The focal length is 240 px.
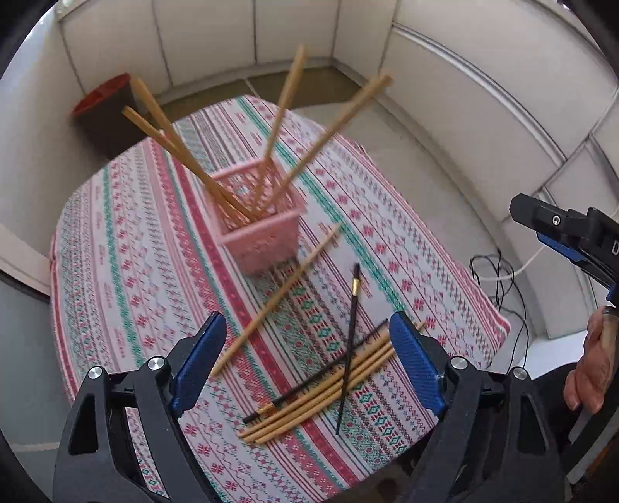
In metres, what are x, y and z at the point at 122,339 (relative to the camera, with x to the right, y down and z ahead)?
(-0.241, 0.112, 0.223)

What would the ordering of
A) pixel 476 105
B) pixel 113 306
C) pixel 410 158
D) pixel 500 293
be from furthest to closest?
pixel 410 158 → pixel 500 293 → pixel 476 105 → pixel 113 306

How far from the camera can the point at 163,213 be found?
29.9cm

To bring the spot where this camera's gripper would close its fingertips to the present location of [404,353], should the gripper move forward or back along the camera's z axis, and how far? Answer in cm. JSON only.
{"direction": "back", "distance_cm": 3.6}

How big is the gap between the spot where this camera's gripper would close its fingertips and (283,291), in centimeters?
13.7

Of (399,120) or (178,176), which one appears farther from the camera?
(399,120)

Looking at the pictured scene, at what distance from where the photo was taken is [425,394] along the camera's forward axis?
7.0 cm

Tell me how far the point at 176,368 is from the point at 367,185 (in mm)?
333

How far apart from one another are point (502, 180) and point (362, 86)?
779mm

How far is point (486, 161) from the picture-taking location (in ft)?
1.728

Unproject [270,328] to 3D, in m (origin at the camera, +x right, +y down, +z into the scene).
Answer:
(-0.043, 0.082, 0.251)

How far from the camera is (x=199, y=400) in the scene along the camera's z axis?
209 mm

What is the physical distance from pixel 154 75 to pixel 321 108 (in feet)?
2.508

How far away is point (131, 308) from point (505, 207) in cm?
88.4

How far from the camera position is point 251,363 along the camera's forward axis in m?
0.233

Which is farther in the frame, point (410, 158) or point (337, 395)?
point (410, 158)

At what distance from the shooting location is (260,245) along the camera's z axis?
0.215 m

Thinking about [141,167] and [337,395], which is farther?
[141,167]

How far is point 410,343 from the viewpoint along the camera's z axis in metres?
0.089

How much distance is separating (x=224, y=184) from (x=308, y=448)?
0.292 m

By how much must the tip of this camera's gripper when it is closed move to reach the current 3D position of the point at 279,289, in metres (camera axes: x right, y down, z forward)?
(-0.034, 0.006, 0.134)

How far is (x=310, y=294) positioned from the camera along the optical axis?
0.269 metres

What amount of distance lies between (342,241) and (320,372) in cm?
15.9

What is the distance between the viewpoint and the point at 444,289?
0.917ft

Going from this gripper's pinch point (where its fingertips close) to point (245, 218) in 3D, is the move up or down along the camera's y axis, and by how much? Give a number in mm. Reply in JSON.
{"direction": "up", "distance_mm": 70}

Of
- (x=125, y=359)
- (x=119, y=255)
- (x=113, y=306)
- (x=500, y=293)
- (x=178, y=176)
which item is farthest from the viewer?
(x=500, y=293)

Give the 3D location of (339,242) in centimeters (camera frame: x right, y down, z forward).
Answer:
(3.8, -1.3, 29.8)
